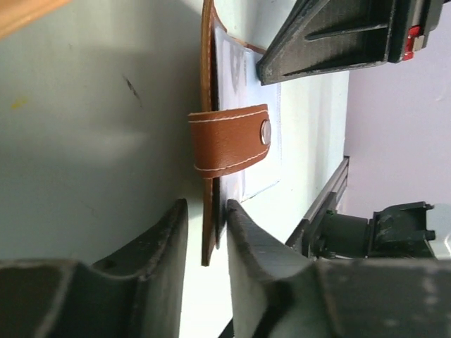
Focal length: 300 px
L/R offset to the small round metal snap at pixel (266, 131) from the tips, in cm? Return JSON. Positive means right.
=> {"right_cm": 2.9}
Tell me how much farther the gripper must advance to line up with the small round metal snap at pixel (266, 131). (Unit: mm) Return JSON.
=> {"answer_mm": 24}
